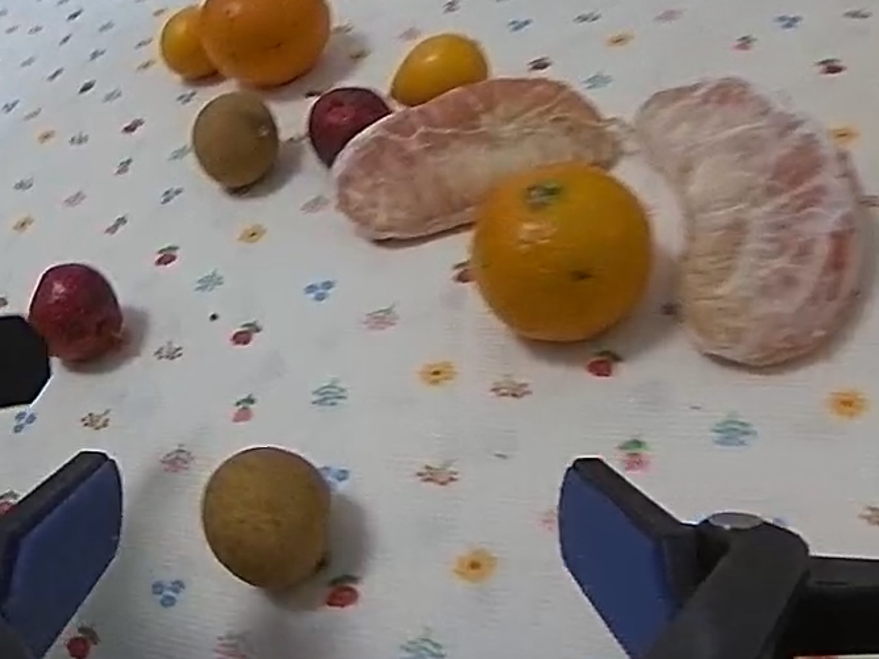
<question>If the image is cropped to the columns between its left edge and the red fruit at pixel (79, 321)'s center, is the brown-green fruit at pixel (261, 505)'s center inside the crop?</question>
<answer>no</answer>
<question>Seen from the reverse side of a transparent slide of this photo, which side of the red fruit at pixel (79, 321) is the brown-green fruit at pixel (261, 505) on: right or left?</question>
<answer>left</answer>
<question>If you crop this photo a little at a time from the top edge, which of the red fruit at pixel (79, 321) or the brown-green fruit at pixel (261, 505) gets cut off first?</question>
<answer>the red fruit</answer>
